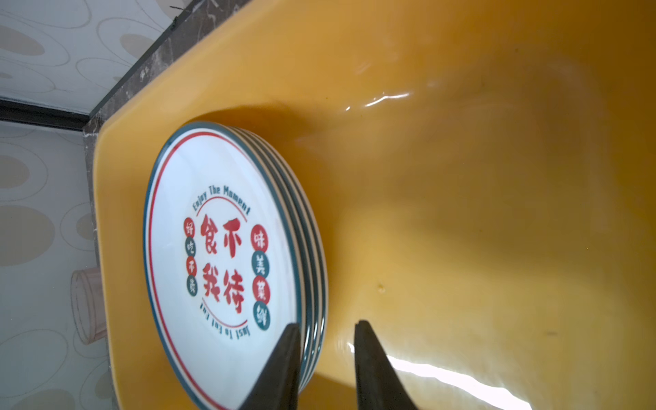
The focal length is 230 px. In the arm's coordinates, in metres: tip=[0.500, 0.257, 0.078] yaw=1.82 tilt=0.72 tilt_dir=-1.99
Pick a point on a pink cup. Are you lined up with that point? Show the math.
Pink cup: at (89, 305)
Going straight down, the gripper lands at: (376, 288)
Gap right in the picture ≈ -0.266 m
Gap up in the picture ≈ -0.047 m
Picture right, in the arm's axes = (cos(yaw), sin(yaw)) = (cos(1.82), sin(1.82)) = (-0.247, 0.969)
Picture up, in the arm's axes = (-sin(yaw), cos(yaw)) = (-0.969, -0.247)
Move = gap right * picture right + gap up * picture up = -0.266 * (-0.247, 0.969) + (-0.047) * (-0.969, -0.247) = (0.111, -0.246) m
Target = tip + move = (0.500, 0.257) + (0.111, -0.246) = (0.611, 0.011) m
Distance to move = sqrt(0.111^2 + (-0.246)^2) = 0.270 m
Lined up (within 0.02 m)? 0.270 >= 0.02, so no
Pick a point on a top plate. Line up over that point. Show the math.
Top plate: at (213, 248)
Going straight down, the gripper lands at: (376, 288)
Gap right in the picture ≈ -0.129 m
Gap up in the picture ≈ 0.012 m
Picture right, in the arm's axes = (cos(yaw), sin(yaw)) = (cos(1.82), sin(1.82)) = (-0.247, 0.969)
Picture up, in the arm's axes = (-sin(yaw), cos(yaw)) = (-0.969, -0.247)
Move = gap right * picture right + gap up * picture up = -0.129 * (-0.247, 0.969) + 0.012 * (-0.969, -0.247) = (0.020, -0.128) m
Target = tip + move = (0.500, 0.257) + (0.020, -0.128) = (0.520, 0.129) m
Distance to move = sqrt(0.020^2 + (-0.128)^2) = 0.130 m
Lined up already (within 0.02 m)? 0.130 >= 0.02, so no
